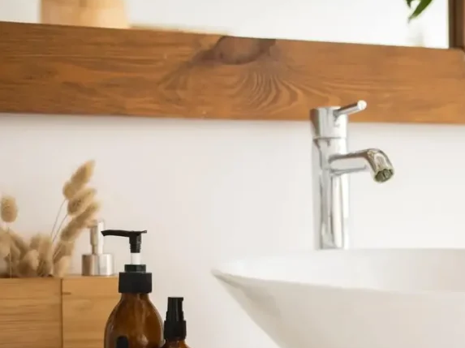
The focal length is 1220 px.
The estimated distance from the chrome faucet at (337,173) to the small bottle with silver cap at (97,254) is 0.3 m.
The estimated distance from the amber glass pump bottle at (135,326) to the spot at (208,205) is 0.3 m.
The estimated distance from the spot at (94,335) to the spot at (162,234) is 0.2 m.
The chrome faucet lies at roughly 1.5 m from the camera.
The z-distance from the camera to the amber glass pump bottle at (135,326) is 1.3 m.
The spot at (94,335) lies at roughly 1.4 m from the camera.
The small bottle with silver cap at (97,254) appears at a camera distance of 1.4 m.
